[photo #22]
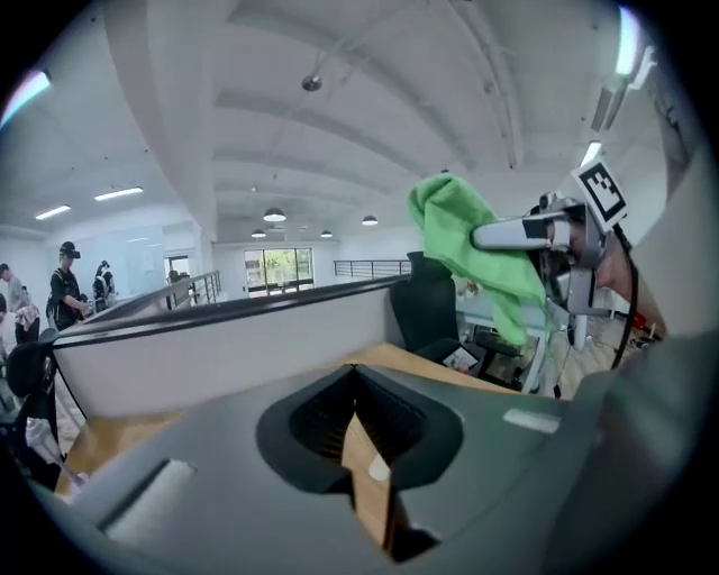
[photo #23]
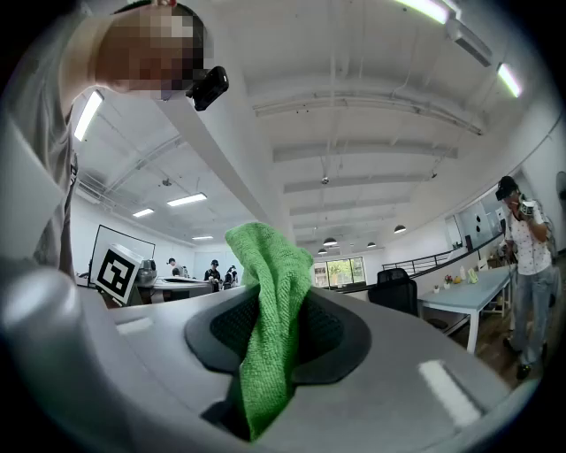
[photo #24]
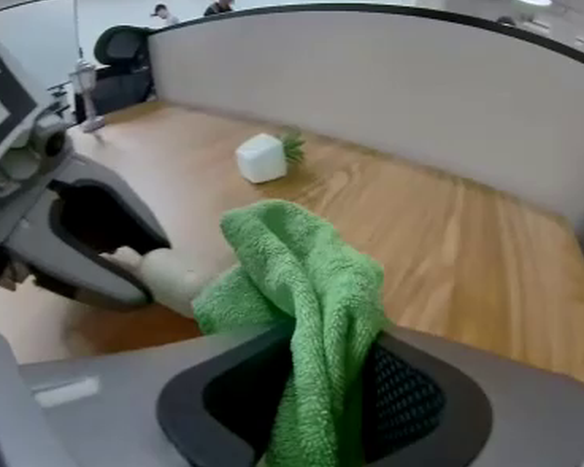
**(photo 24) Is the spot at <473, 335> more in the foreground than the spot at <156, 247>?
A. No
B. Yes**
B

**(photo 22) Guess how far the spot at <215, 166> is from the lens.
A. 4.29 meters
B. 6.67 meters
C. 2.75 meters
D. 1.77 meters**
C

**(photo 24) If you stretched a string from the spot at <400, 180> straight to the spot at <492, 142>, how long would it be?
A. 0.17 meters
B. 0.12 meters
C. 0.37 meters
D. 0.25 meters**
A

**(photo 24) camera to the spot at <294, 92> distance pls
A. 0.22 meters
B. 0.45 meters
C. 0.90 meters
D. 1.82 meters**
B

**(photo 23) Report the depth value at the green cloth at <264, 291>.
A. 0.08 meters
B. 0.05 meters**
A

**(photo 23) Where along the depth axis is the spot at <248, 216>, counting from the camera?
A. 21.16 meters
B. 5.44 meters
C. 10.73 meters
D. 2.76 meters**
B

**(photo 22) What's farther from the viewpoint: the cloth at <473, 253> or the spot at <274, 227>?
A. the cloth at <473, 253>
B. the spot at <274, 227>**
B

